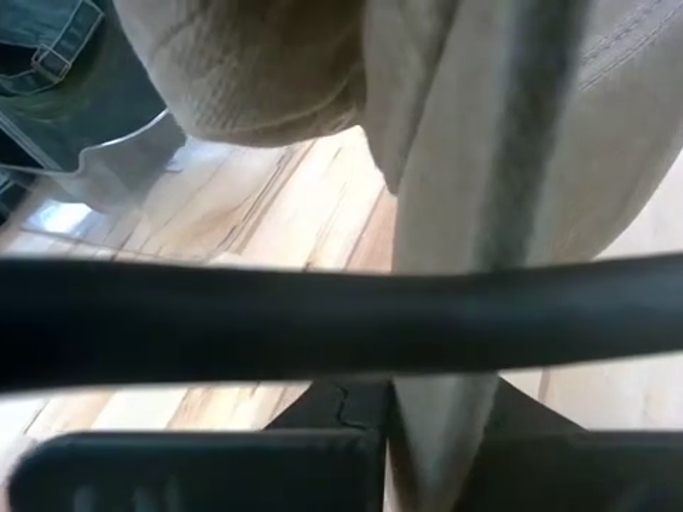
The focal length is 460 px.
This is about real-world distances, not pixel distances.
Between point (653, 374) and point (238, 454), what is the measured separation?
23.3 centimetres

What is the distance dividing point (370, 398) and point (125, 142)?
0.24 m

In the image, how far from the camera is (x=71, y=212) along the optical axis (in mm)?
398

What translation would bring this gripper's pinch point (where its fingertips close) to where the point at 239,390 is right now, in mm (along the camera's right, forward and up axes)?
(-68, 143, -53)

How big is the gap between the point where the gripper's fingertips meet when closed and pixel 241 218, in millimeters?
258

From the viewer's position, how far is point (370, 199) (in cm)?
32.9

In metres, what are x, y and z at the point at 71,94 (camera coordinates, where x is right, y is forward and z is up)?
(-0.199, 0.344, 0.119)

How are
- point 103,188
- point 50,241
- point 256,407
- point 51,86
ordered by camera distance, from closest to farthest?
1. point 256,407
2. point 103,188
3. point 51,86
4. point 50,241

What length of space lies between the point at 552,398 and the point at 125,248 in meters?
0.31

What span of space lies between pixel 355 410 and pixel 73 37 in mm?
377

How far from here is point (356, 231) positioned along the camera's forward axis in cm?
31.1

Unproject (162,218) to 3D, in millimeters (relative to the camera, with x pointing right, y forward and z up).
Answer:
(-141, 368, 30)

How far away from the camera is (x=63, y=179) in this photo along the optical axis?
0.28 metres

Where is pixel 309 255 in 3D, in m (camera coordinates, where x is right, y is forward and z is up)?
(-0.021, 0.307, 0.000)

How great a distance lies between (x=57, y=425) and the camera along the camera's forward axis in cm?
26.3

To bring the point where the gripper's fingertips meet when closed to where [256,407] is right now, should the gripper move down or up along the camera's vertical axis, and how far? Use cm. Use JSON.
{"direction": "down", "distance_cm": 6.0}

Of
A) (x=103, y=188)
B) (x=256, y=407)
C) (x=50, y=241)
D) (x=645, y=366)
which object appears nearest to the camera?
(x=645, y=366)

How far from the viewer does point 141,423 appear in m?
0.25

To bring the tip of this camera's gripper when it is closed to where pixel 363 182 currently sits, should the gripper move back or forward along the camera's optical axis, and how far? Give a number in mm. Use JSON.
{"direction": "forward", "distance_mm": 234}

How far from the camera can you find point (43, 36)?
33.0cm

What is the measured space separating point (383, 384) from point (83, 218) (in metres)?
0.39

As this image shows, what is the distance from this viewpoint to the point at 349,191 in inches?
13.38

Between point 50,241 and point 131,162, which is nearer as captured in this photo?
point 131,162

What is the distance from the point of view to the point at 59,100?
341 mm

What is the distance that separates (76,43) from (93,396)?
0.25 m

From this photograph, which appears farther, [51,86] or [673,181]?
[51,86]
